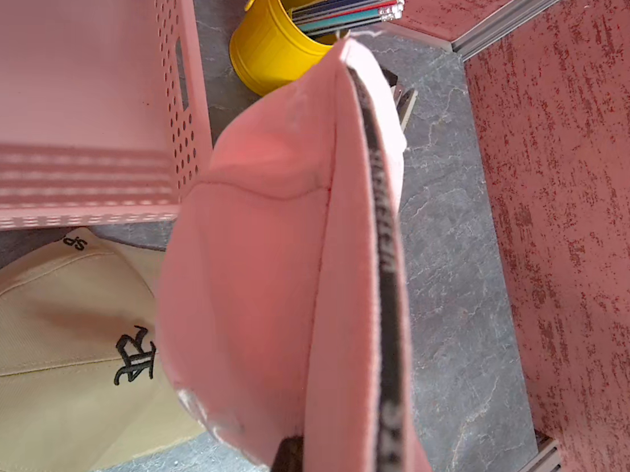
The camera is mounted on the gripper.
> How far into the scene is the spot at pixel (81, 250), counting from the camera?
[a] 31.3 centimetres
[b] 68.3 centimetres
[a]
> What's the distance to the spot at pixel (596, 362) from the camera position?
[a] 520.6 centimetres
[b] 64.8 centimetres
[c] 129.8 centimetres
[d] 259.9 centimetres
[b]
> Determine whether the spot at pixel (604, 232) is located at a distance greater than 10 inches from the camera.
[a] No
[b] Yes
[b]
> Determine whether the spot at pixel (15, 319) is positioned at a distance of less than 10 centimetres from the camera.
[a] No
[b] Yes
[a]
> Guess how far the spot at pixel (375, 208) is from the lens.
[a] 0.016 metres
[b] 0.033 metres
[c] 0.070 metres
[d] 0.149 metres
[c]
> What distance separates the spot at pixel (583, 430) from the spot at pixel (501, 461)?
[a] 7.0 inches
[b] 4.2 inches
[a]
